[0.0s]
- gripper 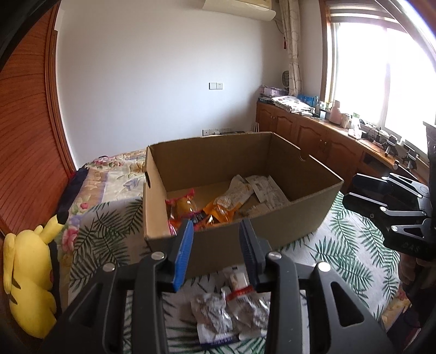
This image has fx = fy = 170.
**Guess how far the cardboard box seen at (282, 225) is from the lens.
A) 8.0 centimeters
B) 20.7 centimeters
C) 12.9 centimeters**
B) 20.7 centimeters

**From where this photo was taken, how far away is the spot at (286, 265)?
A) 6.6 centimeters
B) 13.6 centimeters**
A) 6.6 centimeters

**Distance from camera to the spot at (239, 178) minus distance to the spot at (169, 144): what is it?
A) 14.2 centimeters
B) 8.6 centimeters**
B) 8.6 centimeters

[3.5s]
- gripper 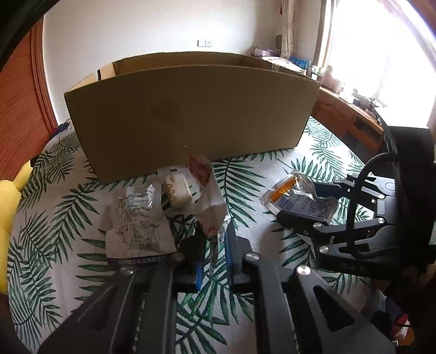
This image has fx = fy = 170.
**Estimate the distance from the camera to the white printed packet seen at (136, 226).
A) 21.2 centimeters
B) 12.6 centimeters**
B) 12.6 centimeters

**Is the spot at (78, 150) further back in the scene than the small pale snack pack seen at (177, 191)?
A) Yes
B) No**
A) Yes

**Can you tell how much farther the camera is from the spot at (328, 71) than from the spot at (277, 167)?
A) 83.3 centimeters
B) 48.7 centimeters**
A) 83.3 centimeters

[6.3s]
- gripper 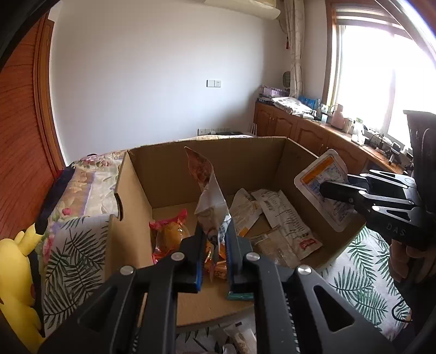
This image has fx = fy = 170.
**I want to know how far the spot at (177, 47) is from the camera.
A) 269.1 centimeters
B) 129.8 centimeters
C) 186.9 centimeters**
B) 129.8 centimeters

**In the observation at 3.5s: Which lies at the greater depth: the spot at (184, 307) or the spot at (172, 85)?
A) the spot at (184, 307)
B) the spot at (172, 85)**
B) the spot at (172, 85)

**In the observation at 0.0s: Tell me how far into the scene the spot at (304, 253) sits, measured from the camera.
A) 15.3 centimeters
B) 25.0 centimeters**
B) 25.0 centimeters

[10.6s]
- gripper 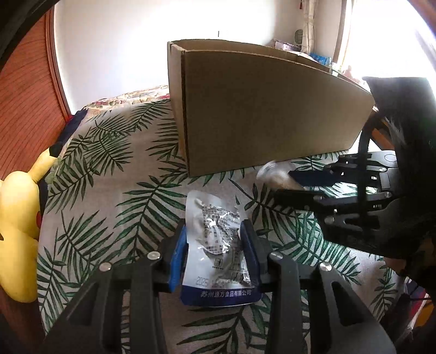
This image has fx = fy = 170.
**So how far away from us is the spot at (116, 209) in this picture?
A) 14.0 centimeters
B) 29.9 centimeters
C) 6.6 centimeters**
A) 14.0 centimeters

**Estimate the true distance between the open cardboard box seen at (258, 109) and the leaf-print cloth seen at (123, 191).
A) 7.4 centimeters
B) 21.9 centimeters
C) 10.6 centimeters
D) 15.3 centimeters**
D) 15.3 centimeters

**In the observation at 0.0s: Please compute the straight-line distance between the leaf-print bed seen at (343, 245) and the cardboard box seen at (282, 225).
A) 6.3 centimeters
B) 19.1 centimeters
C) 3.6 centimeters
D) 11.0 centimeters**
B) 19.1 centimeters

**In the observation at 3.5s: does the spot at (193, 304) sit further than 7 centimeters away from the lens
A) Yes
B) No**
A) Yes

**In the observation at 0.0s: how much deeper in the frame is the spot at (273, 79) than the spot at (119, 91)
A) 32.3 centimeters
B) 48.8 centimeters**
B) 48.8 centimeters

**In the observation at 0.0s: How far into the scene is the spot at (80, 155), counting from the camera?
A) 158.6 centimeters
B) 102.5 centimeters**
A) 158.6 centimeters

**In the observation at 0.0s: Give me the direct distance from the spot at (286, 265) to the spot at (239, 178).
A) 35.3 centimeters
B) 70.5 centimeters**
A) 35.3 centimeters

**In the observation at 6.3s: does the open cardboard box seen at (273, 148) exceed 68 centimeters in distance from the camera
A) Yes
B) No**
B) No

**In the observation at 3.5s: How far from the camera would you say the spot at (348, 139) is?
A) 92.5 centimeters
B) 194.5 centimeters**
A) 92.5 centimeters

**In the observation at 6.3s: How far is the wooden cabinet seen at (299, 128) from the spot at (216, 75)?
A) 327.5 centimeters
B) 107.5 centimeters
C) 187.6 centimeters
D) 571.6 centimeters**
B) 107.5 centimeters

